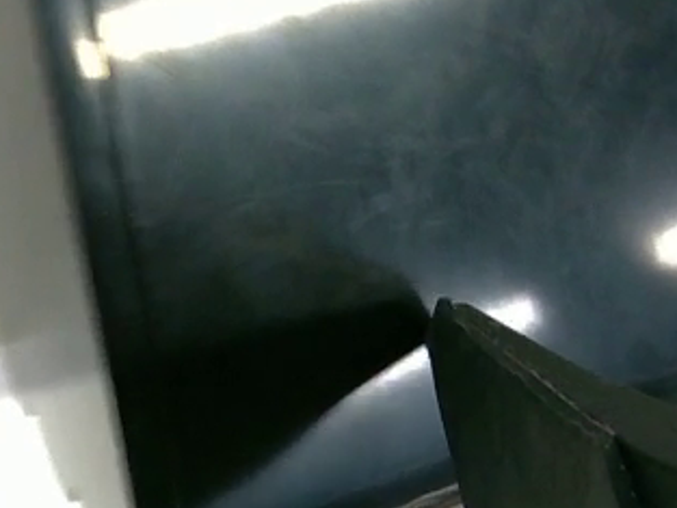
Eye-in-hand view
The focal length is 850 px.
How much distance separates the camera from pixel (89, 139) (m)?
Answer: 0.12 m
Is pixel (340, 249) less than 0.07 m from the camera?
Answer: no
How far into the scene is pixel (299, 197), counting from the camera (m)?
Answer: 0.14 m
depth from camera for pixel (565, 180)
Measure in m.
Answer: 0.17 m
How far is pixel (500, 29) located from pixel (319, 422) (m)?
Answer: 0.08 m
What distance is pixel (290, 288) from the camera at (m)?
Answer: 0.14 m
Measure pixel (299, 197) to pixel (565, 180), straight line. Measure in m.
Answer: 0.06 m
